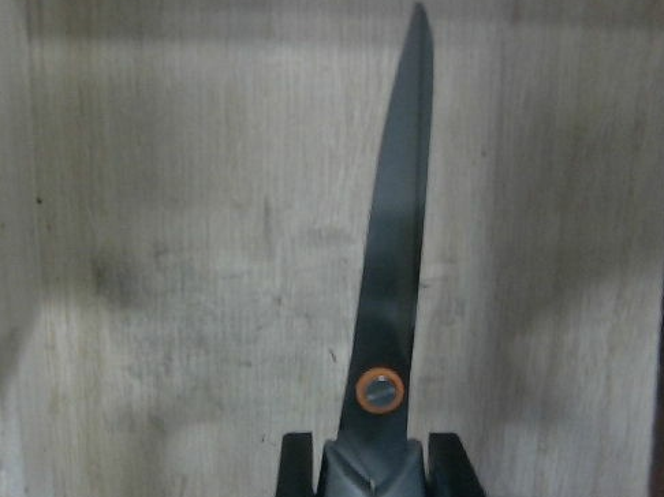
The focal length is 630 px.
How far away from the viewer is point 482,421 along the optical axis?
0.211m

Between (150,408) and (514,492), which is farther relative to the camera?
(514,492)

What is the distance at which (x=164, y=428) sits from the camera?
0.641ft

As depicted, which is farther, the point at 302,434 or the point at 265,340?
the point at 265,340

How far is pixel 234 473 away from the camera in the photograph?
0.201 meters

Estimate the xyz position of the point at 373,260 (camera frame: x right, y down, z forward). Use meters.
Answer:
(0.009, 0.003, 0.140)

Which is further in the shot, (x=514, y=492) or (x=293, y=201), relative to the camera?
(x=514, y=492)

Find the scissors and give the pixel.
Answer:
(396, 271)

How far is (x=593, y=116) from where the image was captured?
19.9 centimetres

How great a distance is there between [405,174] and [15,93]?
0.343 ft

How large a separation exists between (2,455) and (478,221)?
0.483ft

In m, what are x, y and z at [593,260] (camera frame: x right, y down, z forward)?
(0.085, 0.004, 0.207)

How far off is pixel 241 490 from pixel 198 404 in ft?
0.105

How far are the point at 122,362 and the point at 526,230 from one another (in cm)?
13.2

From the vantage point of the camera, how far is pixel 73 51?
0.174 meters

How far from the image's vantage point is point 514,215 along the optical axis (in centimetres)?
20.0

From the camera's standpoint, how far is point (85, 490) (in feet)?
0.640

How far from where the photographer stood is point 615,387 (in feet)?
0.710
